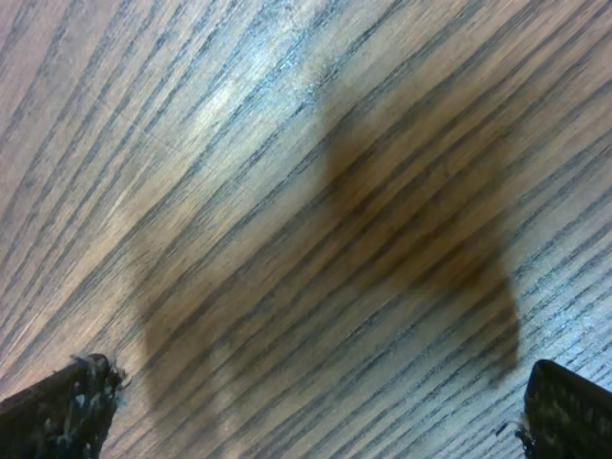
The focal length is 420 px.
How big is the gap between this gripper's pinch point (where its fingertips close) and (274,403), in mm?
28

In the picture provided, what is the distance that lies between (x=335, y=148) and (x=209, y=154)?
0.03 meters

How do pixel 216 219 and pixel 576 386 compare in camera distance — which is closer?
pixel 576 386

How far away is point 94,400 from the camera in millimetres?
86

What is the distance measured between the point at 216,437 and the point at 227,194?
7.2 centimetres

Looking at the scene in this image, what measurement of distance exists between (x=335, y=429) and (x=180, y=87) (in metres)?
0.10

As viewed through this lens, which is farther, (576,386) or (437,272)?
(437,272)

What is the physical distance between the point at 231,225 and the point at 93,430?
0.05m

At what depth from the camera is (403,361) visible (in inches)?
4.13

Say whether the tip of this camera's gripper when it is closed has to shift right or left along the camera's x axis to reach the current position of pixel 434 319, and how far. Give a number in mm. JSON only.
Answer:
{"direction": "right", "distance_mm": 27}

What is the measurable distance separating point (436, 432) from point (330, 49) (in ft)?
0.33

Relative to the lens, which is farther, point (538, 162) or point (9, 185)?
point (9, 185)

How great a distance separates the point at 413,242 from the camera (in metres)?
0.10

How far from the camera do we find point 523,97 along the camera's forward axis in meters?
0.08

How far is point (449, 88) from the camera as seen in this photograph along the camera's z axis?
0.09m

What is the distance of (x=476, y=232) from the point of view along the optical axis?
93mm

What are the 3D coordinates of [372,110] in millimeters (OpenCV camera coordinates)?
(15, -26, 89)

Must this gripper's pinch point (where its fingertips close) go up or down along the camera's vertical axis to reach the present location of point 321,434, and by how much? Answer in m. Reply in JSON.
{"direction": "down", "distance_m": 0.023}

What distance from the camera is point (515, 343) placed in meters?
0.10

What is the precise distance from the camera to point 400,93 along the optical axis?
0.287 ft

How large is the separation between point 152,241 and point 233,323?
0.097ft

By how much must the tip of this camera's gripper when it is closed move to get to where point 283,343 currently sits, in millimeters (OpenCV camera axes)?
(-11, -5, 14)

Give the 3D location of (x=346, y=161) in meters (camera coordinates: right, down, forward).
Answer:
(0.009, -0.015, 0.093)

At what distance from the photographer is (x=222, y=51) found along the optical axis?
0.299 feet

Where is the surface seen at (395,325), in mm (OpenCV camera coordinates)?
(23, 24, 103)
